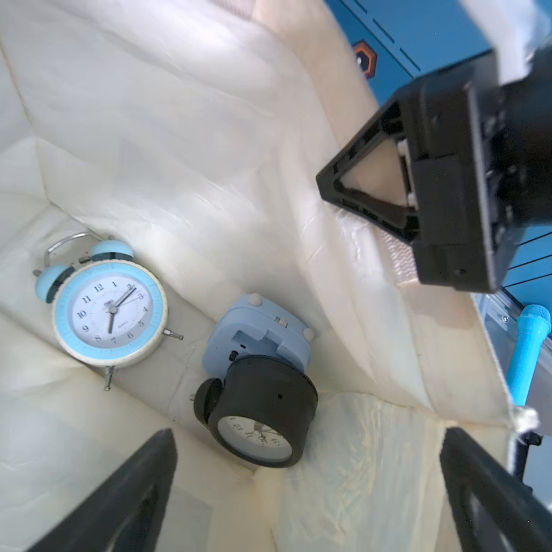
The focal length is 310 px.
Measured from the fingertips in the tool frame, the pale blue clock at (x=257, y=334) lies 1.9 inches to the left, 3.1 inches down and 6.1 inches forward.
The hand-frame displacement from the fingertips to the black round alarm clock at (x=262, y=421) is 1.5 inches to the left, 4.4 inches down and 3.9 inches forward.
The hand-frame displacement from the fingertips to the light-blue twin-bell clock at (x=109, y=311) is 6.8 inches to the left, 2.3 inches down and 6.2 inches forward.
